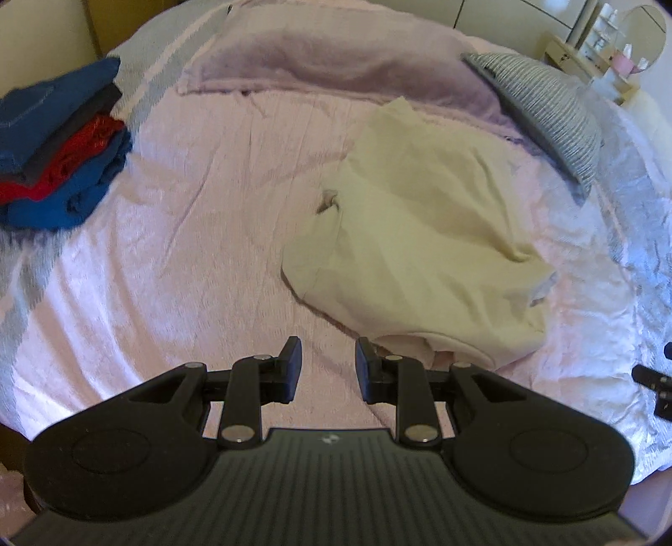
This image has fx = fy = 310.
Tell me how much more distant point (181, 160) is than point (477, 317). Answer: Something like 3.9 inches.
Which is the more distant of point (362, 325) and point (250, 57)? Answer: Point (250, 57) is the farther one.
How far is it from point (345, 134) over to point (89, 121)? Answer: I'd say 17.1 inches.
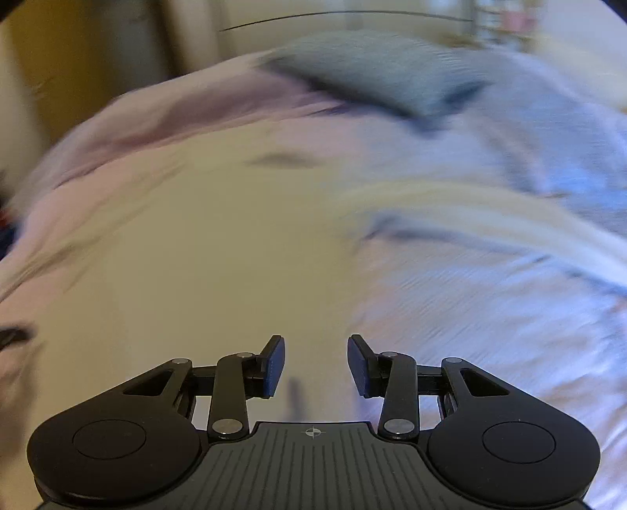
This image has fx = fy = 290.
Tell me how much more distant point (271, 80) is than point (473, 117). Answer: Something like 4.7 inches.
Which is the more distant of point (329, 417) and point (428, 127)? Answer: Point (428, 127) is the farther one.
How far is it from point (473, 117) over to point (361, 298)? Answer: I'd say 16.0 inches.
